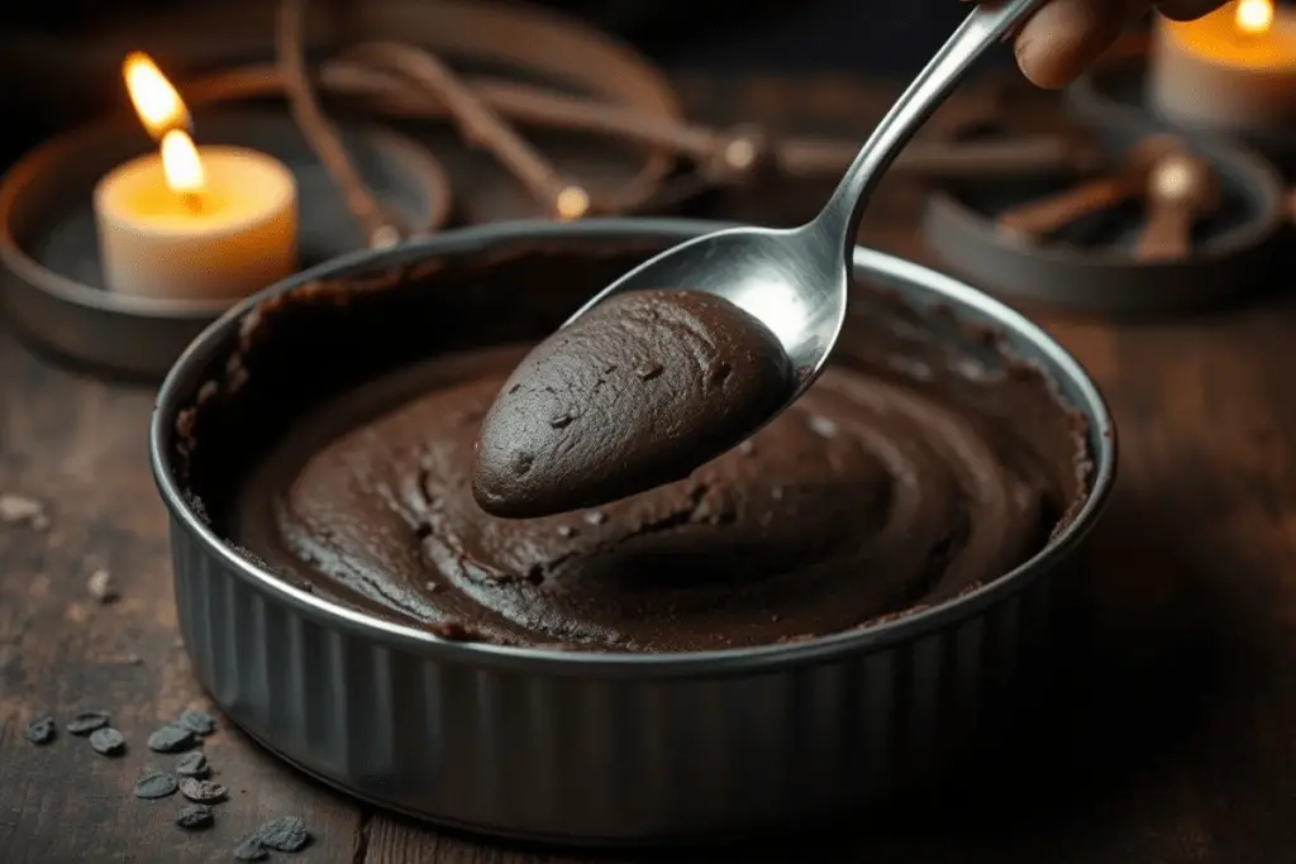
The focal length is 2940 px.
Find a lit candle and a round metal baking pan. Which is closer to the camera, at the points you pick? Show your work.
Lit candle: pixel (191, 208), depth ≈ 67.3 cm
Round metal baking pan: pixel (596, 705), depth ≈ 49.0 cm
Compare the depths: 49.0 < 67.3
Closer to the camera: round metal baking pan
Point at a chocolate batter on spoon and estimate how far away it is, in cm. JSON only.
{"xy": [627, 401], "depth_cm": 52.9}
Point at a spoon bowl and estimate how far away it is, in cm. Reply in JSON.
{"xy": [758, 285], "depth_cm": 56.7}
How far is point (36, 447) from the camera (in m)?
0.63
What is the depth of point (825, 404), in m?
0.61
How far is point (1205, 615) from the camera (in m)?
0.58
